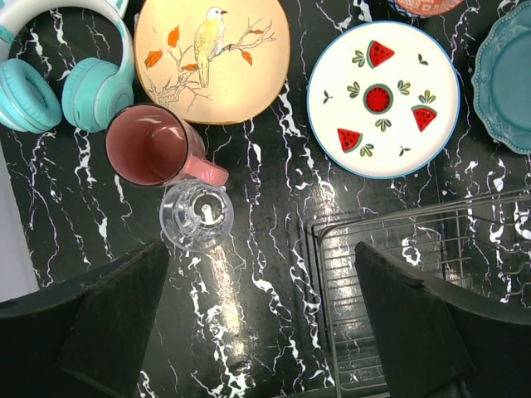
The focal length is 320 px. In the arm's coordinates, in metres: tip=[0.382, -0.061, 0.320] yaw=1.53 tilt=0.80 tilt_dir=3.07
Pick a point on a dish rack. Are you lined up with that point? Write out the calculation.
Dish rack: at (470, 240)
Where the gripper would land if it went straight down: (257, 201)
Gap right in the image: about 0.311 m
Gap up in the image: about -0.053 m
Image right, in the arm's axes = (cos(yaw), sin(yaw)) = (cos(1.53), sin(1.53)) = (0.041, 0.999)
Image up, in the arm's axes = (-sin(yaw), cos(yaw)) = (-0.999, 0.041)
Move = gap right * image right + gap up * image up = 0.311 * (0.041, 0.999) + (-0.053) * (-0.999, 0.041) = (0.066, 0.309) m
New position = tip + move = (0.382, -0.061) + (0.066, 0.309) = (0.448, 0.248) m
Length of the move = sqrt(0.066^2 + 0.309^2) = 0.316 m
Lined up (within 0.02 m)? 0.316 >= 0.02, so no
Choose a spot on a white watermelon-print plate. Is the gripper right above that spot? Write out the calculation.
White watermelon-print plate: at (384, 87)
Where the gripper would land if it went straight down: (257, 201)
Gap right in the image: about 0.172 m
Gap up in the image: about 0.159 m
Image right, in the arm's axes = (cos(yaw), sin(yaw)) = (cos(1.53), sin(1.53)) = (0.041, 0.999)
Image up, in the arm's axes = (-sin(yaw), cos(yaw)) = (-0.999, 0.041)
Move = gap right * image right + gap up * image up = 0.172 * (0.041, 0.999) + 0.159 * (-0.999, 0.041) = (-0.152, 0.178) m
New position = tip + move = (0.382, -0.061) + (-0.152, 0.178) = (0.230, 0.117) m
Length of the move = sqrt((-0.152)^2 + 0.178^2) = 0.234 m
Lined up (within 0.02 m)? 0.234 >= 0.02, so no
